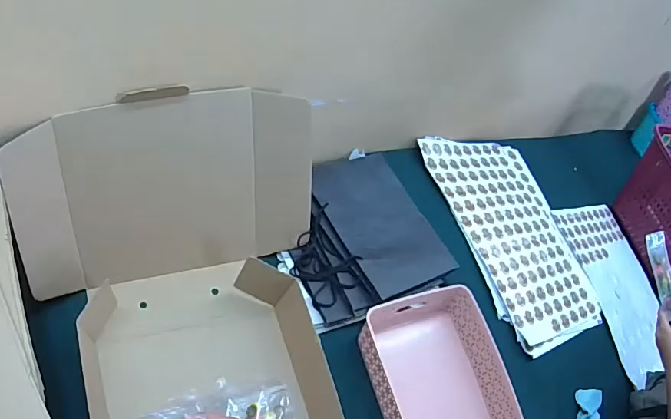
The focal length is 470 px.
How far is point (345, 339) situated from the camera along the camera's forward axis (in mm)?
779

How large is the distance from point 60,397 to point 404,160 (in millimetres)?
847

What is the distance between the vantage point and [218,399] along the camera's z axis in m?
0.624

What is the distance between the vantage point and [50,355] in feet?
1.976

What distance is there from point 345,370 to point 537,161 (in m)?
0.917

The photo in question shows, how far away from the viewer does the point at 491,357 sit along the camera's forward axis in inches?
30.82

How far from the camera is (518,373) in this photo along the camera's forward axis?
82.8 cm

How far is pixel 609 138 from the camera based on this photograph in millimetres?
1678

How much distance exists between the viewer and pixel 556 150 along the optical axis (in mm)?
1417

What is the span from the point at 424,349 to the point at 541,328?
12.87 inches

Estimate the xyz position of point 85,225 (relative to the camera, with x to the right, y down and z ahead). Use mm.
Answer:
(-378, 17, 648)

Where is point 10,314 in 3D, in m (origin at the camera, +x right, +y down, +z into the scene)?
(-0.337, 0.103, 0.399)

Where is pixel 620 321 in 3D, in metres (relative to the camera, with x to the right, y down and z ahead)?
(0.758, 0.230, 1.030)

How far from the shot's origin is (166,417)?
0.482 meters

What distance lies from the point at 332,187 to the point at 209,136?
0.304m

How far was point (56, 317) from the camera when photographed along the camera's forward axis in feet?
2.088
